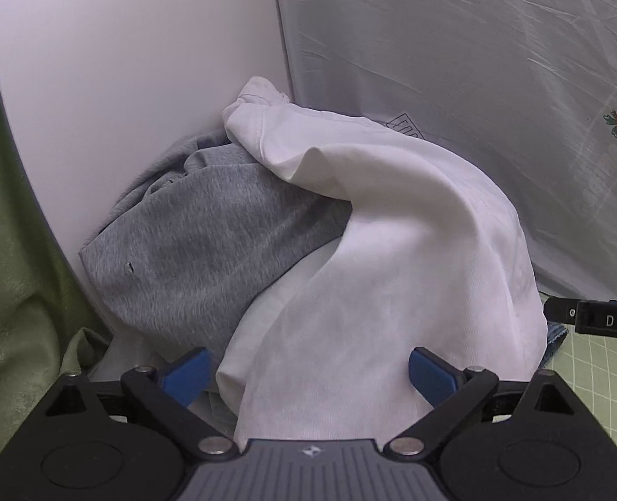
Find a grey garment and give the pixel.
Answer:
(198,235)

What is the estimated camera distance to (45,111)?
21.8 cm

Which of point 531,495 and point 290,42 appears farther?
point 290,42

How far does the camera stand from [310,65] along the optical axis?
0.456m

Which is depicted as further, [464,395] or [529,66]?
[529,66]

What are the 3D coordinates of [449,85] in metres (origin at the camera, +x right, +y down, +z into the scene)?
(0.185, -0.220, 0.365)

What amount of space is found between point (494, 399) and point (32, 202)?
373mm

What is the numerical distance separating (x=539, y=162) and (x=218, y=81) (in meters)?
0.437

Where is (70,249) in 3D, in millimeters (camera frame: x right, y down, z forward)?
(-238, -5, 266)

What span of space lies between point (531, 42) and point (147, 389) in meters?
0.456

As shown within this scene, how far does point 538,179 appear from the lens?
1.173ft

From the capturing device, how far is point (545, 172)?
345mm

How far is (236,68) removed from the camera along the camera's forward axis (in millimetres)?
399

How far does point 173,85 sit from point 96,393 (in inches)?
14.57

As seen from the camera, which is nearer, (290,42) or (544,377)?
(544,377)

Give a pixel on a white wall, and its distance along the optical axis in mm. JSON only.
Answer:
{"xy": [115, 87], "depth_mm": 278}

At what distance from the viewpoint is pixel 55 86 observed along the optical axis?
218 millimetres

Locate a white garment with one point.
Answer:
[398, 227]

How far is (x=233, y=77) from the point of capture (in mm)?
400

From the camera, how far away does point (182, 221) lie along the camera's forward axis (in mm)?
207
